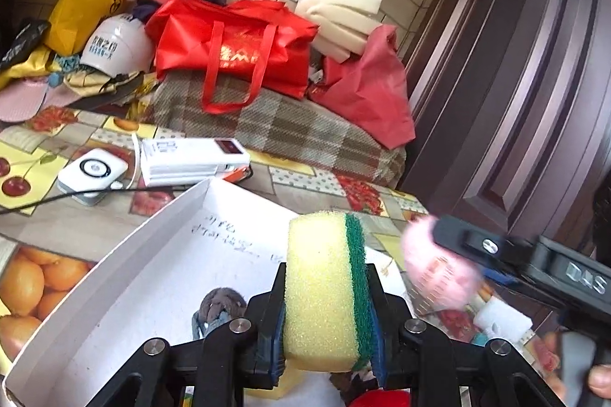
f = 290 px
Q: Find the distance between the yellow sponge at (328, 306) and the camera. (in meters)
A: roughly 0.09 m
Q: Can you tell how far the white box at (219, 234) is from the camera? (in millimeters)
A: roughly 290 mm
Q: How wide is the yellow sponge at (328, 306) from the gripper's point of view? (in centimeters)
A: roughly 3 cm
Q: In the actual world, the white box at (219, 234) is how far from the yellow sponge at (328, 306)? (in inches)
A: roughly 9 in
